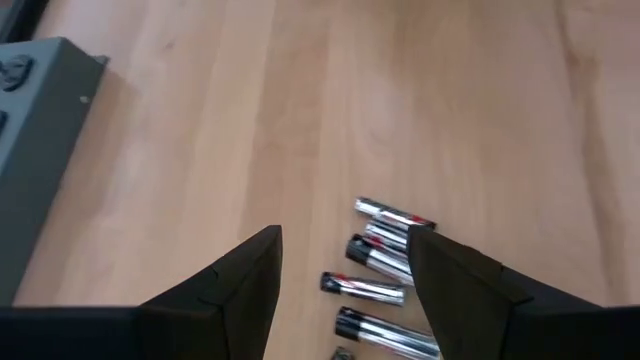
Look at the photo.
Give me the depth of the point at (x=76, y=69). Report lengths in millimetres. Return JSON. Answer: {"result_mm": 277}
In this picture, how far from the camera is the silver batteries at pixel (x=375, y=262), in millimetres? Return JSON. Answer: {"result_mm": 162}
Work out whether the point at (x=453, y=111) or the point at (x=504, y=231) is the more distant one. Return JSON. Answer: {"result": "point at (x=453, y=111)"}
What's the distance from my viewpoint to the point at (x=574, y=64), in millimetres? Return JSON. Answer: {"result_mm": 177}
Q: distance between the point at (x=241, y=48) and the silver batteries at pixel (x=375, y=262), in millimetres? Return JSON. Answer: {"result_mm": 199}
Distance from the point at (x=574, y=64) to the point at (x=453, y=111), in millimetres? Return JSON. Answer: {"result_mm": 68}
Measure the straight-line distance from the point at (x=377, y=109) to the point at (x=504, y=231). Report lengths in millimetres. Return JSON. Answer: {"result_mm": 100}
